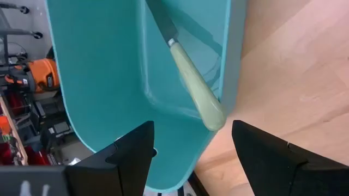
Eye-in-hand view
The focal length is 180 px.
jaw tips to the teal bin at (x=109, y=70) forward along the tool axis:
143 millimetres
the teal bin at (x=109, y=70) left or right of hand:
Left
